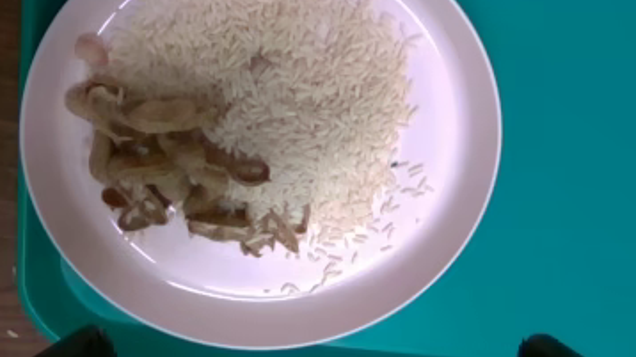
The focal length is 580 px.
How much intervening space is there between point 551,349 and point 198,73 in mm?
163

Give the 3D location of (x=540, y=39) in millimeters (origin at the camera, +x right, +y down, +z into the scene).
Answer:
(92, -57, 235)

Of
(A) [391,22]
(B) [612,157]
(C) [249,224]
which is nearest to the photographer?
(A) [391,22]

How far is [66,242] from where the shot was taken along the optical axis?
0.762 feet

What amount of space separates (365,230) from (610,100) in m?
0.121

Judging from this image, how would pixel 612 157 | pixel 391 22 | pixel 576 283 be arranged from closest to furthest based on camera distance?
pixel 391 22, pixel 612 157, pixel 576 283

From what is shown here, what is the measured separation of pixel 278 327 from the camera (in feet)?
0.884

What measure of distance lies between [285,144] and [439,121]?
65 mm

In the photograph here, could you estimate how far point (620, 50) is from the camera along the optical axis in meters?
0.240

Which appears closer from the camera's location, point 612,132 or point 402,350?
point 612,132

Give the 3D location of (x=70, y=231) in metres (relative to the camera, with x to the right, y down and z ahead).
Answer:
(-0.100, 0.021, 0.233)

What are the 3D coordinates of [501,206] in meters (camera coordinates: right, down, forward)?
(0.086, 0.013, 0.269)

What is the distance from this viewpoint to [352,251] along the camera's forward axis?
265 millimetres

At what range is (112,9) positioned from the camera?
8.04 inches

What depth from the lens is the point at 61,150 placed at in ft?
0.731

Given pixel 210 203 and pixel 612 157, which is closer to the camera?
pixel 210 203

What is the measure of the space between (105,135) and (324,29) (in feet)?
0.306

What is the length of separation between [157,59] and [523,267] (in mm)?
198

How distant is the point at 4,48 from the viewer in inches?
8.60

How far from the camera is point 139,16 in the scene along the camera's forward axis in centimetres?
20.7

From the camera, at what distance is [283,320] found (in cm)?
27.1

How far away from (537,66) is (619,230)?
100mm

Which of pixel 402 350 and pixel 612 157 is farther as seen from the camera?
pixel 402 350
